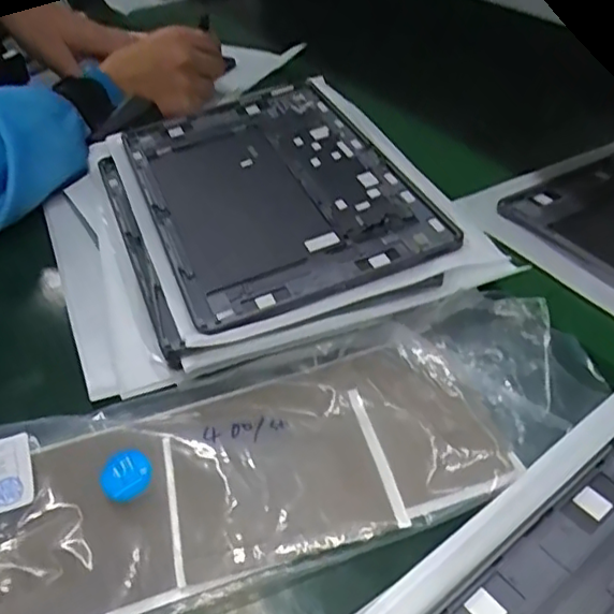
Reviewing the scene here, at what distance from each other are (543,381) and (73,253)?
33.0 centimetres

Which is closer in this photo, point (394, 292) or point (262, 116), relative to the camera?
point (394, 292)

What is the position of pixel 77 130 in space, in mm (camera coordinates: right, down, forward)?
(-201, -155, 576)

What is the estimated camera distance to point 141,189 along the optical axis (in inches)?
18.62

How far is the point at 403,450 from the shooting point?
1.114 ft

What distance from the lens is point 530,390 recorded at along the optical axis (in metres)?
0.344

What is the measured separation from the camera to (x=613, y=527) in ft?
0.884

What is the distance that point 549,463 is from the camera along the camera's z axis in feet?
0.952

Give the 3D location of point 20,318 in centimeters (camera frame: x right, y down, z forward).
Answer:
(-22.9, 0.9, 52.6)

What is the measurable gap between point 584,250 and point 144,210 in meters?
0.312

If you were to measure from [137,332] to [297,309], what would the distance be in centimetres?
9.6

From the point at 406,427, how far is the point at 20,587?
19.8 centimetres

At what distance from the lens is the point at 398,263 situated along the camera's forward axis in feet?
1.264

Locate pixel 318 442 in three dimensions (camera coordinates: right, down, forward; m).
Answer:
(0.006, 0.069, 0.333)

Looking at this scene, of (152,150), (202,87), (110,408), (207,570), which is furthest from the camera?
(202,87)

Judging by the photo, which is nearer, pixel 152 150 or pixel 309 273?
pixel 309 273

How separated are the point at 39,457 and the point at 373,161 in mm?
288

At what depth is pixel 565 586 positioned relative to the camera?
25.5cm

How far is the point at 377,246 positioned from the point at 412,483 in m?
0.146

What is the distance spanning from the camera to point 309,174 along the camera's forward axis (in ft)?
1.548

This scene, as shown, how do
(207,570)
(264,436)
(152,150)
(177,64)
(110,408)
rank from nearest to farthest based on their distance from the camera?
(207,570) < (264,436) < (110,408) < (152,150) < (177,64)

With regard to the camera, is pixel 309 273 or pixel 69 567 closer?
pixel 69 567

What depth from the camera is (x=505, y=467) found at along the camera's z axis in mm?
317
